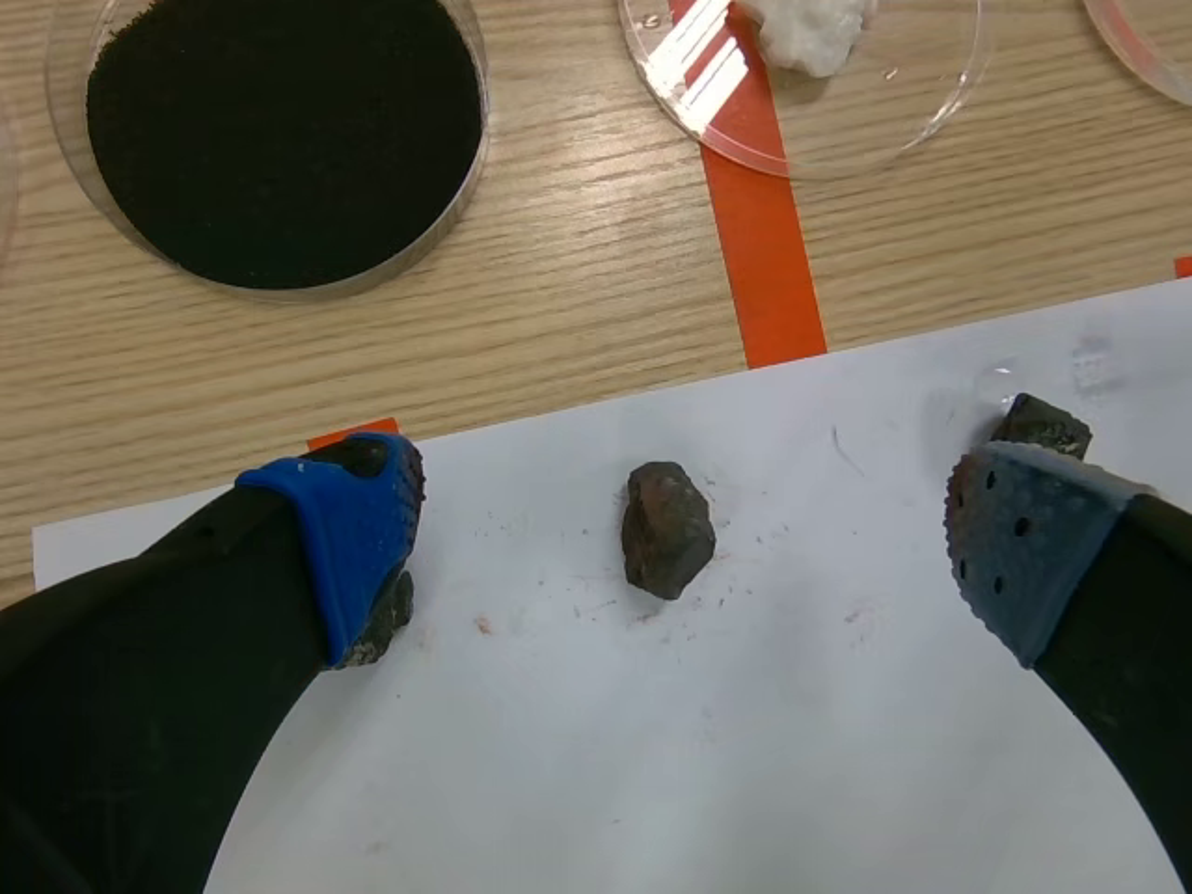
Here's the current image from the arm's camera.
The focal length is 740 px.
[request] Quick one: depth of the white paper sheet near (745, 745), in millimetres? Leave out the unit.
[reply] 172
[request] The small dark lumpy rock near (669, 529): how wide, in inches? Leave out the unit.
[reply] 0.8
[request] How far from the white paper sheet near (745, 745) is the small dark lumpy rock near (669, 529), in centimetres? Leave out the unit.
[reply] 6.1
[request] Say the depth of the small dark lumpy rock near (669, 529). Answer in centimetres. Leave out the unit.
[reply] 15.0
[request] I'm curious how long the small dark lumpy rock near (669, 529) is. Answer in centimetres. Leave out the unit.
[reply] 3.0
